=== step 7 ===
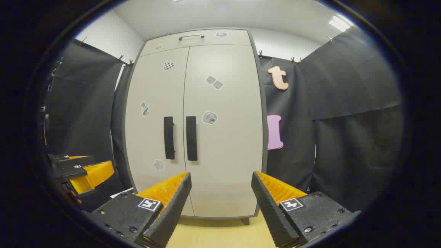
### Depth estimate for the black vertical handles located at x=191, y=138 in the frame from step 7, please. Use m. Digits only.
0.359

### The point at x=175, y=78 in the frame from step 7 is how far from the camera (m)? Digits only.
0.399

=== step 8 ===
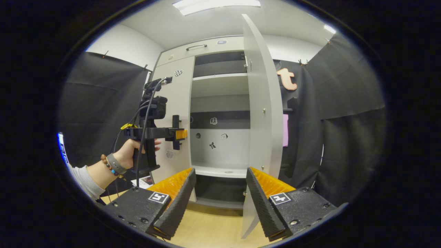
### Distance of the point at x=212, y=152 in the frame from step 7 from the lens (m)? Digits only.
0.383

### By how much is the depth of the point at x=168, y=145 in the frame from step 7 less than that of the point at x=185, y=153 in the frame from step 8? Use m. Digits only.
0.073

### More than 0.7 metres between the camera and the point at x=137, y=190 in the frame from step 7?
No.

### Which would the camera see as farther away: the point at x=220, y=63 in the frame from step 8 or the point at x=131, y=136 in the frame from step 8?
point at x=220, y=63 in the frame from step 8

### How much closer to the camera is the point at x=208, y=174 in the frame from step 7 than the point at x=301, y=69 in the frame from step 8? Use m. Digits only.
0.422

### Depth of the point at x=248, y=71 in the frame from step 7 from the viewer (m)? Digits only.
0.397

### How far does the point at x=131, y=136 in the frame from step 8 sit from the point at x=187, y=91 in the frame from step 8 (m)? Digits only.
0.307

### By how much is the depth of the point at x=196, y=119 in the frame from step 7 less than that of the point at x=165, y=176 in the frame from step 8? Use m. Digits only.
0.094

